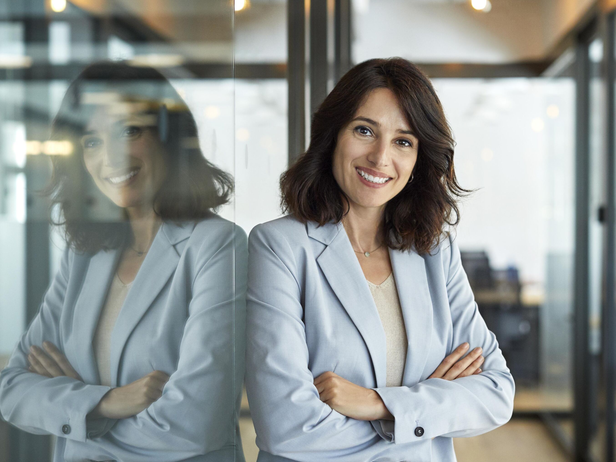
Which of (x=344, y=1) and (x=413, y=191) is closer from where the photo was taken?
(x=413, y=191)

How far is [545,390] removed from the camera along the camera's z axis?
12.0 ft

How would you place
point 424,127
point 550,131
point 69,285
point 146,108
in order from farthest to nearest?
point 550,131 → point 424,127 → point 146,108 → point 69,285

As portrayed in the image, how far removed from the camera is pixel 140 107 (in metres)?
1.07

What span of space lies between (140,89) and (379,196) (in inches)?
22.9

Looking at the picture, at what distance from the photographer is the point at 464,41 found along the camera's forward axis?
2.89 m

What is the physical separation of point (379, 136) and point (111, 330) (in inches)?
28.0

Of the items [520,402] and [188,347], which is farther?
[520,402]

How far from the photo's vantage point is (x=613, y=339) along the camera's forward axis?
309cm

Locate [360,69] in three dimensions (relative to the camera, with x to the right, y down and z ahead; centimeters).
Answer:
(12, -37, 144)

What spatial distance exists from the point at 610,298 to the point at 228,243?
248 centimetres

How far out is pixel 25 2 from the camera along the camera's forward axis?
80cm

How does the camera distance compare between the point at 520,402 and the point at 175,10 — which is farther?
the point at 520,402

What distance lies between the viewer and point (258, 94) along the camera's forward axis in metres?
1.67

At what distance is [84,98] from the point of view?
3.03 feet

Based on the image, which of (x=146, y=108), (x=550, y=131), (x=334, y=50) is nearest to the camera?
(x=146, y=108)

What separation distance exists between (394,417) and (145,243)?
23.3 inches

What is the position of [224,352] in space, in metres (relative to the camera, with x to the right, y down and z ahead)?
(-0.17, 0.25, 1.33)

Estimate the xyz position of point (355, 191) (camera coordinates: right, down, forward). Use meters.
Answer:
(0.11, -0.09, 1.43)

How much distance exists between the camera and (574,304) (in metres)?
3.61

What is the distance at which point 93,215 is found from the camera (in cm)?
96

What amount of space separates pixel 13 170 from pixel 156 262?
369 millimetres

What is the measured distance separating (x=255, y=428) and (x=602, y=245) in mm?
2542
